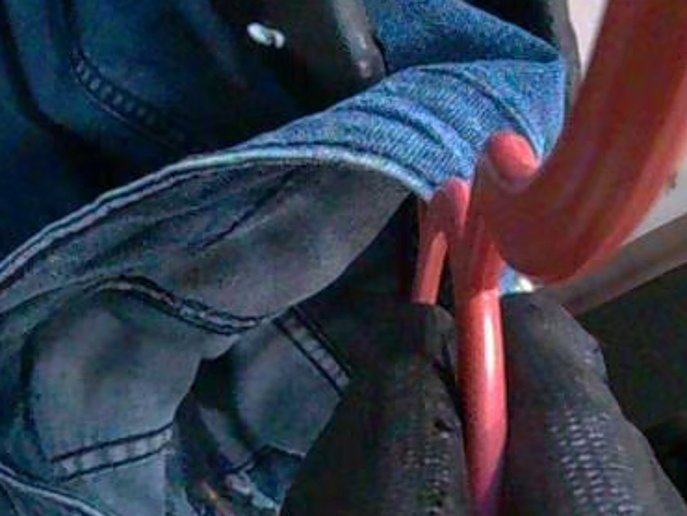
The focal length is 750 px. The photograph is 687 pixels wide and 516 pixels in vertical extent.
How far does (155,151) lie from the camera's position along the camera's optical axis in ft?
0.634

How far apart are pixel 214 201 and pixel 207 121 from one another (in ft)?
0.147

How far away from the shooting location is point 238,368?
0.768 feet

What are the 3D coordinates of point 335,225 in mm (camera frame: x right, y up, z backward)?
(-2, 7, -159)

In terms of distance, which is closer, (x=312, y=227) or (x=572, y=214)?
(x=572, y=214)

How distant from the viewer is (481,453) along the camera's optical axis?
66 millimetres

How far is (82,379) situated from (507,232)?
0.155 metres

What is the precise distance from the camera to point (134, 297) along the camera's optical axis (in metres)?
0.178

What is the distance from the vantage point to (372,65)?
0.155 m

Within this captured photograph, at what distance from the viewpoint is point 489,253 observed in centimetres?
7.0

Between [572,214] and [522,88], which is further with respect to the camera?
[522,88]

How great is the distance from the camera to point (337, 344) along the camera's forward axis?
8.70 inches

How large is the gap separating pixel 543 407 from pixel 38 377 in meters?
0.153

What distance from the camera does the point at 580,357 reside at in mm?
71

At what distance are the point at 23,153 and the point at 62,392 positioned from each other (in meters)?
0.066

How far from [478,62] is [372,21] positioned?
3.0cm

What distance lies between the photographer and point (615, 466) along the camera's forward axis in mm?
59

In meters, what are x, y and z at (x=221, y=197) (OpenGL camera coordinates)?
(-0.024, 0.012, -0.151)

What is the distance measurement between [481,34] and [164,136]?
8.3 cm

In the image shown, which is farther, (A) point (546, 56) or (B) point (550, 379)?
(A) point (546, 56)

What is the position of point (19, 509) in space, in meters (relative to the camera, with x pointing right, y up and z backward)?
(-0.085, -0.066, -0.202)
